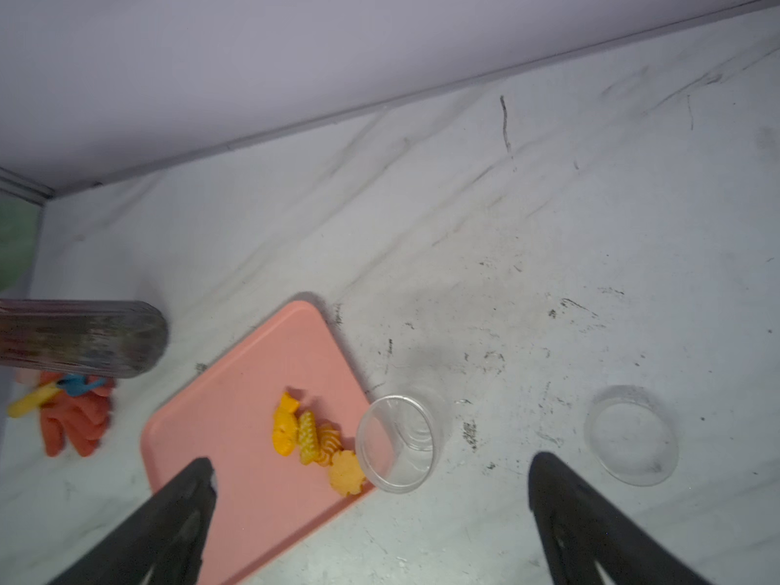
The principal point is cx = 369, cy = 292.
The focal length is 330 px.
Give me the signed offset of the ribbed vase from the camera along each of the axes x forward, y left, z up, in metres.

(0.372, 0.346, -0.054)

